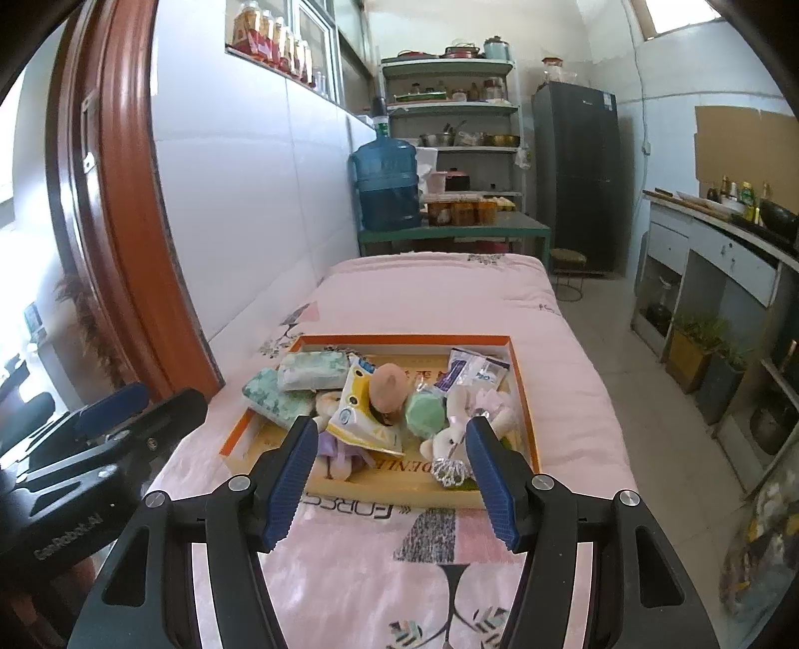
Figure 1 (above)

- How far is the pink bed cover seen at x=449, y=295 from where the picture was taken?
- 60.1 cm
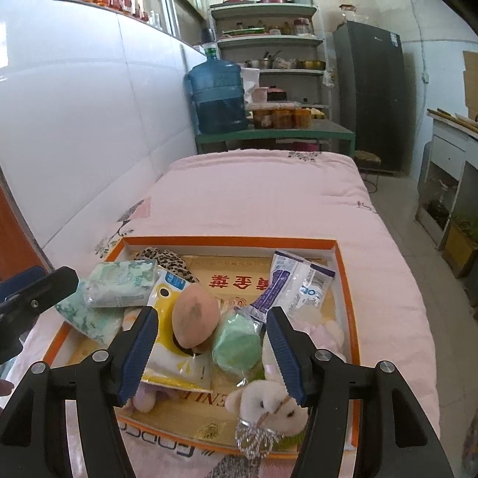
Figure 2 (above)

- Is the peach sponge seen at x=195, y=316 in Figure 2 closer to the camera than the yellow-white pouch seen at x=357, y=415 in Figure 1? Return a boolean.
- True
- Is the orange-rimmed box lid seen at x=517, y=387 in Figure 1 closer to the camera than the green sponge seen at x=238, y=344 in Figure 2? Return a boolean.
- False
